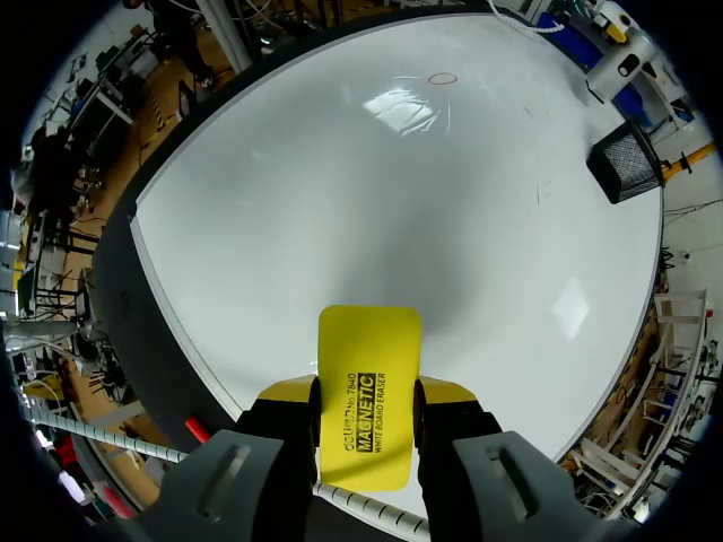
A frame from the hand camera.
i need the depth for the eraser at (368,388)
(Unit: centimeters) 10 centimeters.
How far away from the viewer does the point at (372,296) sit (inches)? 7 inches.
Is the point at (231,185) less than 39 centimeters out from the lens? Yes.
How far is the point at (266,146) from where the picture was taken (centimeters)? 18 centimeters.
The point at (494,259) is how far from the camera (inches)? 7 inches.
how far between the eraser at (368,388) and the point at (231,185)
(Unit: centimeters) 20 centimeters.
